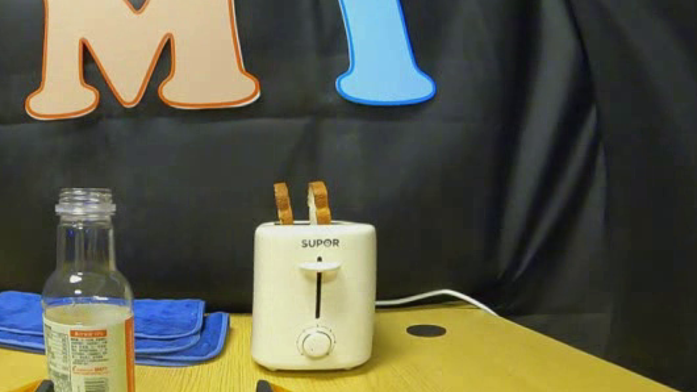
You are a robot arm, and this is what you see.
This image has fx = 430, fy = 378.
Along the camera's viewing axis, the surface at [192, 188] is 58 centimeters out.
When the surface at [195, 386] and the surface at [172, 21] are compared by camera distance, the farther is the surface at [172, 21].
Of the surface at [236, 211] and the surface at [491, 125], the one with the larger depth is the surface at [491, 125].
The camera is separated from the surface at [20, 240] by 52 centimeters.
